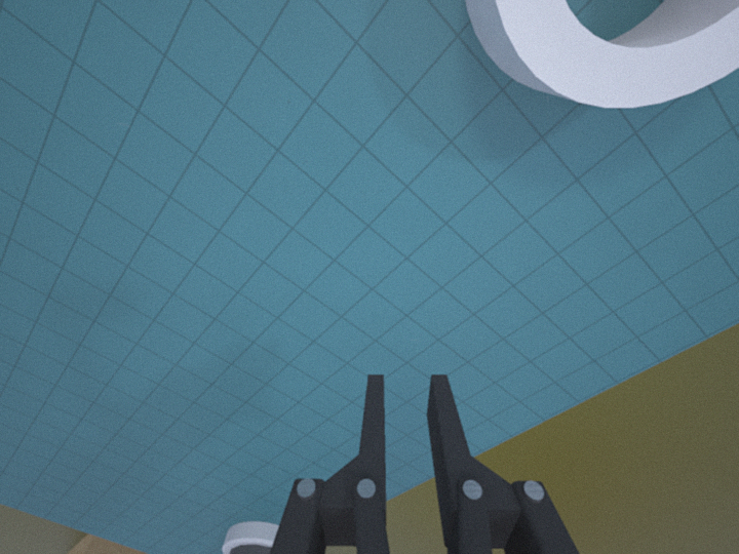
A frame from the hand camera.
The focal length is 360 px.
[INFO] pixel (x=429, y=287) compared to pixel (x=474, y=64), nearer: Pixel (x=474, y=64)
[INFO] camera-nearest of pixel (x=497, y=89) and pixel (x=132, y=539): Pixel (x=497, y=89)
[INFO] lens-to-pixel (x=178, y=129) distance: 19.0 centimetres
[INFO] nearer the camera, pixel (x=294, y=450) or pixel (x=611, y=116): Pixel (x=611, y=116)
